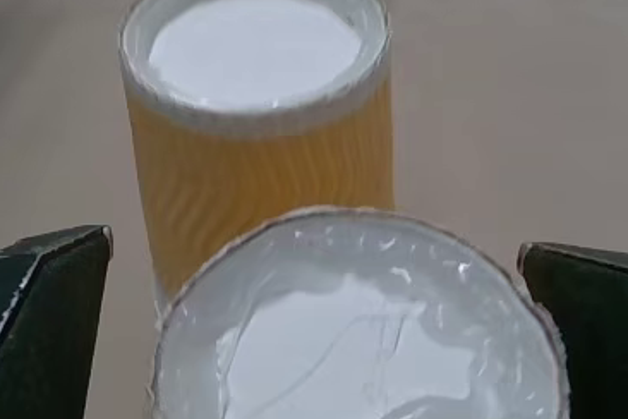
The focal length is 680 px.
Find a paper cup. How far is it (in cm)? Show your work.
Pixel: (352, 364)
Endpoints: (154, 367), (567, 385)
Apparent span = √((567 - 154)² + (385 - 367)²) = 413 px
True span ≈ 4.9 cm
Distance = focal length · true span / apparent span = 680 · 4.9 / 413 = 8.1 cm
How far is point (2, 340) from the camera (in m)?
0.06
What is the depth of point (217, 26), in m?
0.14
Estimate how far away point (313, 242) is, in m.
0.10
